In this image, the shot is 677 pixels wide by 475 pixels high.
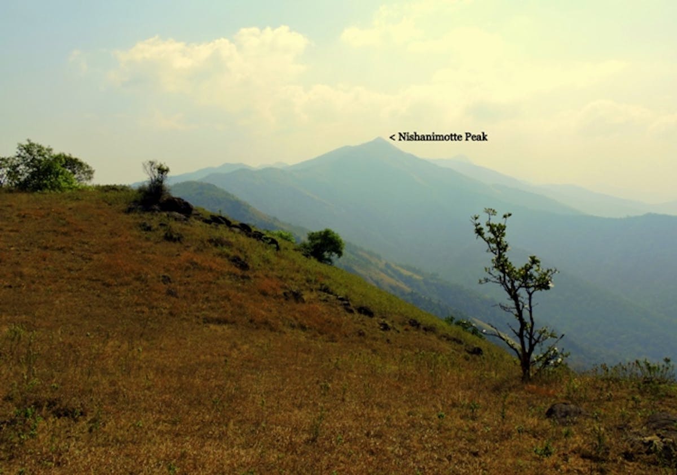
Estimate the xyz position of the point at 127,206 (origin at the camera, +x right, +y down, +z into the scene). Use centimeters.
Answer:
(-2678, -391, 4603)

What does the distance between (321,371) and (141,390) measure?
26.2ft

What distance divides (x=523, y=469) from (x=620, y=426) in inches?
196

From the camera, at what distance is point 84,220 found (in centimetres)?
3906

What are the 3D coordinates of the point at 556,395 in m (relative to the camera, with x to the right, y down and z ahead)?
(9.19, 6.67, 15.26)

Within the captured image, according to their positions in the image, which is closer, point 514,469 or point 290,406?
point 514,469

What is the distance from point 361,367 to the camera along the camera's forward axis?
19.2 meters

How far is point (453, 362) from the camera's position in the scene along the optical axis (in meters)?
22.8

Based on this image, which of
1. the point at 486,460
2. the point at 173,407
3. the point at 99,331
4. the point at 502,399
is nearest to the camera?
the point at 486,460

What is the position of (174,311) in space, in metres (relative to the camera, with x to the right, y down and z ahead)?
(-11.10, 4.99, 24.53)

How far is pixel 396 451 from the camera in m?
9.66

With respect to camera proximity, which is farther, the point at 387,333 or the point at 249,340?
the point at 387,333

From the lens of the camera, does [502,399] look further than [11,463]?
Yes

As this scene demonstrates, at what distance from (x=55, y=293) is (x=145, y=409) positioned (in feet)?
58.7

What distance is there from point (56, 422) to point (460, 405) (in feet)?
41.9

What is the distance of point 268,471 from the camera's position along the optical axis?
26.9ft

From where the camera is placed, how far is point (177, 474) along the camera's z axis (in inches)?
304

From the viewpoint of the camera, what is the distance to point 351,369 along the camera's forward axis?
18.5 m

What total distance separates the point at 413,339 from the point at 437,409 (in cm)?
1821

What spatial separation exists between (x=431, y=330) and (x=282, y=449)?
29.8 meters

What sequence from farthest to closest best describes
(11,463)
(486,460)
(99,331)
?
1. (99,331)
2. (486,460)
3. (11,463)

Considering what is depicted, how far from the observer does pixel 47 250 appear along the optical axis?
30.5 m

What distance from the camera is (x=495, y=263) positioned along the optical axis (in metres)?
18.3
